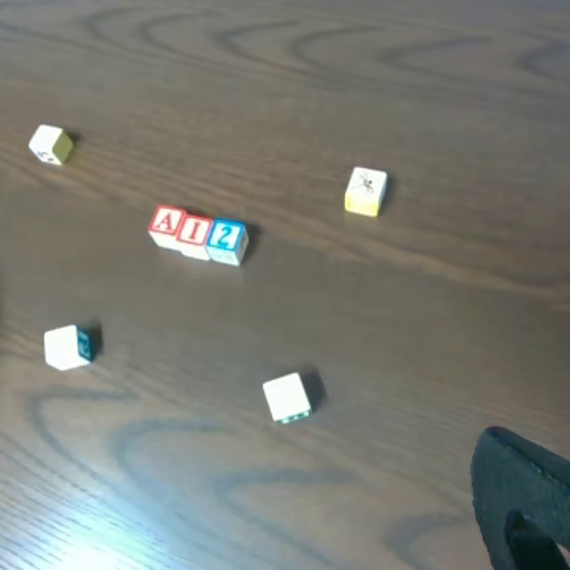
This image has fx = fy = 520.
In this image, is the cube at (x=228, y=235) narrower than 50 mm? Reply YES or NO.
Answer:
YES
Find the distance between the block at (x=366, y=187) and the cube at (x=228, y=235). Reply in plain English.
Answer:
Straight-line distance, the block at (x=366, y=187) to the cube at (x=228, y=235): 131 mm.
